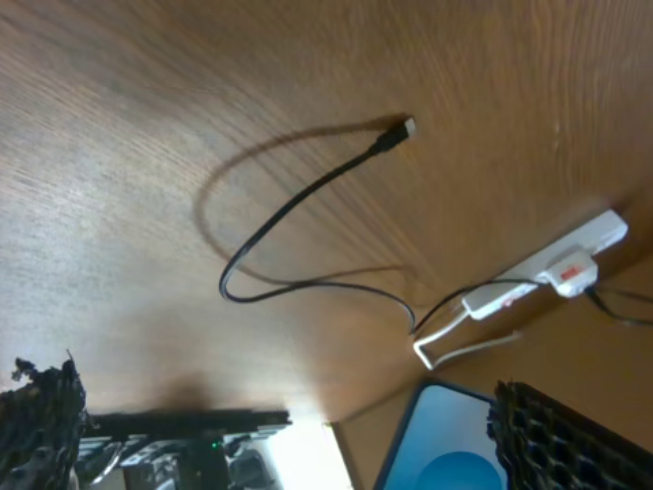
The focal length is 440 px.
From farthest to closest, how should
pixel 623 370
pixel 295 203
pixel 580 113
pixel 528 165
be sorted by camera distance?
pixel 623 370, pixel 528 165, pixel 580 113, pixel 295 203

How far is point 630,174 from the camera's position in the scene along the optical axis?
1.608 feet

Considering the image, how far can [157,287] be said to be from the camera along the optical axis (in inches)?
11.58

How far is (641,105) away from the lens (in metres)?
0.38

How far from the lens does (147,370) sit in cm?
39.1

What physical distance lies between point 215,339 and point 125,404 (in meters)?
0.13

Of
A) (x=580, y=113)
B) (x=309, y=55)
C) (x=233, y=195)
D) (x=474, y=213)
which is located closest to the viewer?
(x=309, y=55)

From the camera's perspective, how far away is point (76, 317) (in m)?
0.28

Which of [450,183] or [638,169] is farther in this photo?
[638,169]

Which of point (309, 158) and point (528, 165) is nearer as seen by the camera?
point (309, 158)

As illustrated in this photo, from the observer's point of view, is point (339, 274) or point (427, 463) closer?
point (427, 463)

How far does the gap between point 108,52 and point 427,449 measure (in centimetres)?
22.1

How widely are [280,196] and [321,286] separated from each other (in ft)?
0.47

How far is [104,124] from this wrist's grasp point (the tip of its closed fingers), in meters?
0.15

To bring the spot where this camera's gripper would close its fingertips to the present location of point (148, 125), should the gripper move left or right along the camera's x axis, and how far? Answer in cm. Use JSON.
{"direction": "left", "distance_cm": 7.3}

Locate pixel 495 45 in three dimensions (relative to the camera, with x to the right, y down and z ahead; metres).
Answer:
(0.093, -0.110, 0.250)

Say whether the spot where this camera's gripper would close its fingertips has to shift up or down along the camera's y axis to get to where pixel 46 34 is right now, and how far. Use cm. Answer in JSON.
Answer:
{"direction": "up", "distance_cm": 10.9}

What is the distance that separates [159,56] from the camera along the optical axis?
173mm

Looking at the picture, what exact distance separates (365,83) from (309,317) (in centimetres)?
26.6

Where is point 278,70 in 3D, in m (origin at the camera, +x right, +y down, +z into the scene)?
(-0.022, -0.080, 0.202)

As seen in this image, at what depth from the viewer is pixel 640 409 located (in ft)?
2.62

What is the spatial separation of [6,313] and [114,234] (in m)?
0.09

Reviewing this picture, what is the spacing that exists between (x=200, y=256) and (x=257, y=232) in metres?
0.04

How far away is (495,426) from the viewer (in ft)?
0.34

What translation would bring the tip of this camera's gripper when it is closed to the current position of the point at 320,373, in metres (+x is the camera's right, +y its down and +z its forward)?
(-0.002, 0.144, 0.517)

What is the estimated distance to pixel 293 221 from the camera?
0.30 meters

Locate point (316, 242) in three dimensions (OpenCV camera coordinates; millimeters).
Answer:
(-8, -1, 334)
